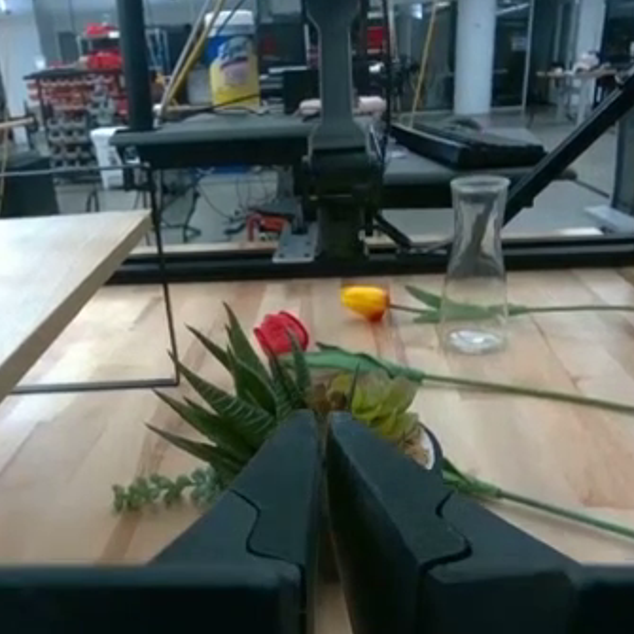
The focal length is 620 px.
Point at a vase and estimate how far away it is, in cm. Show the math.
Position in the image: (474, 313)
Edge pixels: (471, 353), (474, 177)
Span in the image = √((474 − 471)² + (353 − 177)²) = 176 px
Real span ≈ 15.5 cm
Distance = focal length × real span ÷ span in the image = 620 × 15.5 ÷ 176 = 54.6 cm
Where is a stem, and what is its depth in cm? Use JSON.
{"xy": [578, 400], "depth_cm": 46.9}
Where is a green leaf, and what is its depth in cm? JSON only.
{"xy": [254, 422], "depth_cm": 29.7}
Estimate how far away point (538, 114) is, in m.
3.67
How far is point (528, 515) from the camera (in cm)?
34.8
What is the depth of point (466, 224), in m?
0.51
